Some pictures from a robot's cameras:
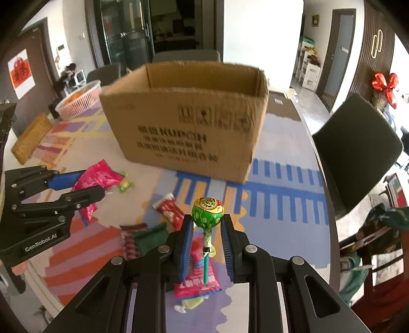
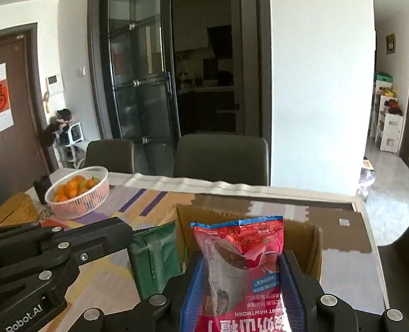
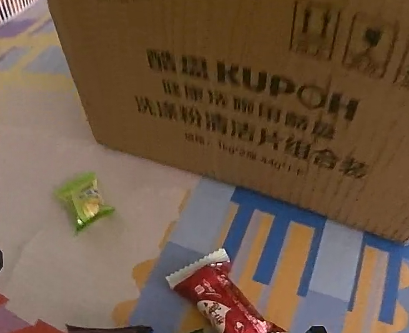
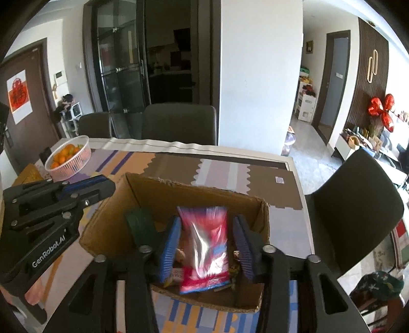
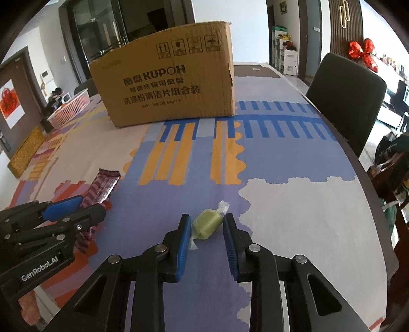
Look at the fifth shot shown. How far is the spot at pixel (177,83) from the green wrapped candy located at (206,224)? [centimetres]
18.6
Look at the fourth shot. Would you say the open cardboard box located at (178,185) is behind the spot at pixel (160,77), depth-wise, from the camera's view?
no
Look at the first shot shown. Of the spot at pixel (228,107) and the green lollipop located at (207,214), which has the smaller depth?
green lollipop located at (207,214)
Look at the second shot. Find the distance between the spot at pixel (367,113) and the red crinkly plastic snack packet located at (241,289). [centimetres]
135.4
